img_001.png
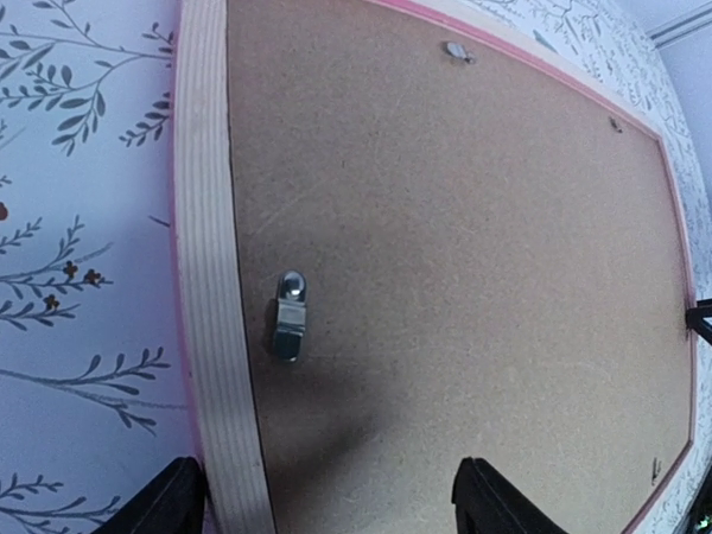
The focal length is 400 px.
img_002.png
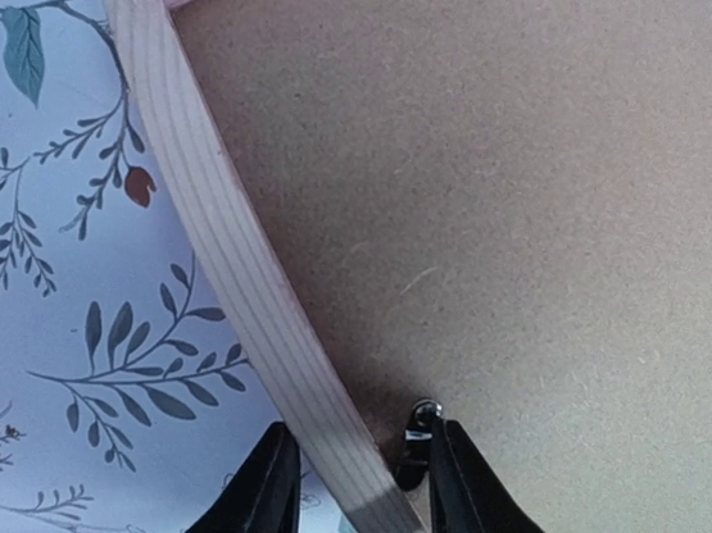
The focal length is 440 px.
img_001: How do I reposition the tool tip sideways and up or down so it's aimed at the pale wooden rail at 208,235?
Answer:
0.033 m left, then 0.052 m up
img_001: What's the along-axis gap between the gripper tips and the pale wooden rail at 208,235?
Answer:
0.037 m
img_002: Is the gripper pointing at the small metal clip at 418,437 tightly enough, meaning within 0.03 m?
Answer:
Yes
